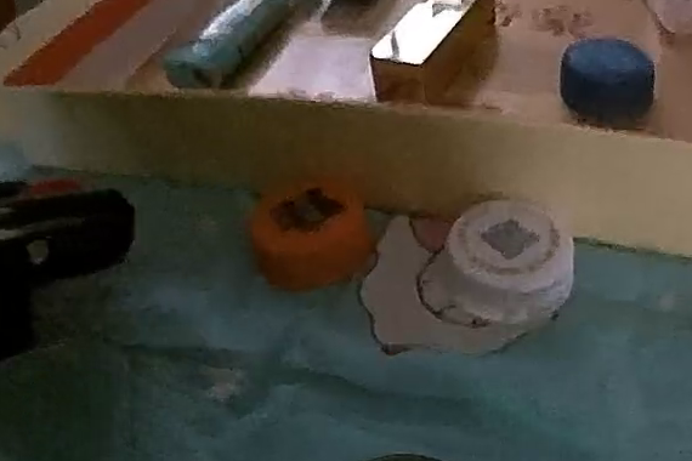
Q1. If the orange cap at [311, 231] were pushed straight away from the blue cap at [607, 72], which way would it move from the camera's view, right or left?
A1. Left.

Q2. If this shot were printed on clear film and looked at from the front, would the blue cap at [607, 72] appear on the right or left of the orange cap at [311, 231]?
A2. Right.

